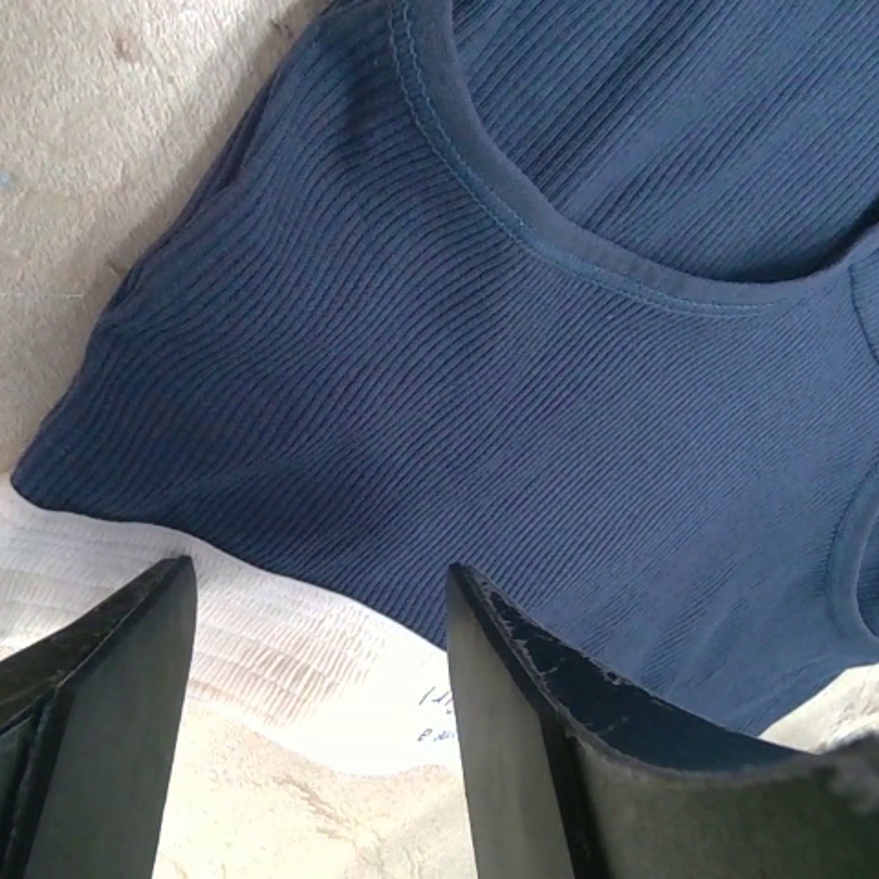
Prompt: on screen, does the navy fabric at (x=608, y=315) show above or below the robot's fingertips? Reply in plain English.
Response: In the picture, the navy fabric at (x=608, y=315) is above the robot's fingertips.

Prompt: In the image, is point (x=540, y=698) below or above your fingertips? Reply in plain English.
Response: Point (x=540, y=698) appears below the fingertips in the image.

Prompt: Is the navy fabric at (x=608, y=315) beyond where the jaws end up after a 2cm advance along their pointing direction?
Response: Yes.

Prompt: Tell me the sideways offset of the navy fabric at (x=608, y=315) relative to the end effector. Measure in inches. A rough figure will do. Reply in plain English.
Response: The horizontal offset in the image from the tool tip to the navy fabric at (x=608, y=315) is 2in to the right.

